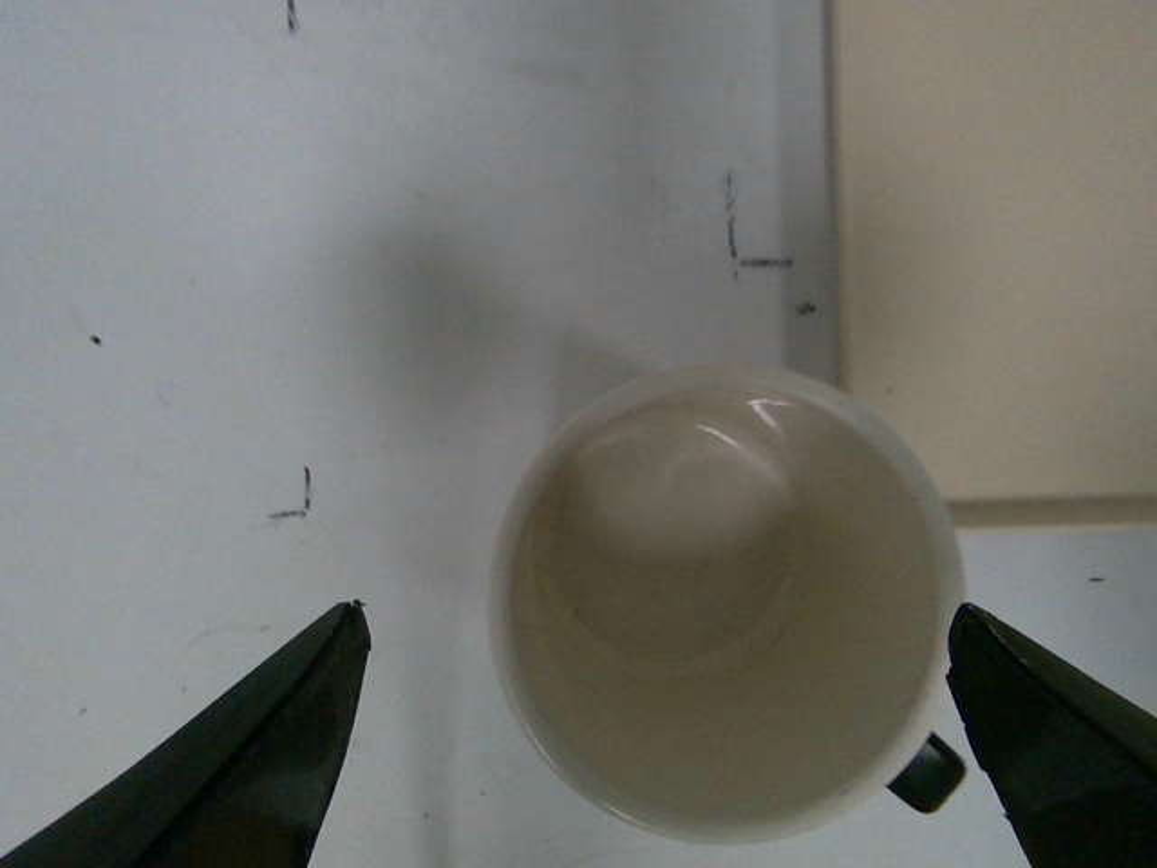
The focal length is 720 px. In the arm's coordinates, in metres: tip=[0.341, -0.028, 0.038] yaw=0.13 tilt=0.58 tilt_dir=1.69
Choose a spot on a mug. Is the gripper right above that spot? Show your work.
Mug: at (729, 586)
Where the gripper would land: (598, 537)
Error right in the image ≈ 0.040 m
Error up in the image ≈ -0.013 m
Image right, in the arm's axes = (cos(yaw), sin(yaw)) = (cos(0.13), sin(0.13)) = (0.992, 0.130)
Image up, in the arm's axes = (-sin(yaw), cos(yaw)) = (-0.130, 0.992)
Move = error right * image right + error up * image up = 0.040 * (0.992, 0.130) + (-0.013) * (-0.130, 0.992) = (0.041, -0.008) m
Goal = tip + move = (0.341, -0.028) + (0.041, -0.008) = (0.382, -0.036) m
Distance to move = sqrt(0.041^2 + (-0.008)^2) = 0.042 m
Lined up (within 0.02 m)? 0.042 >= 0.02, so no
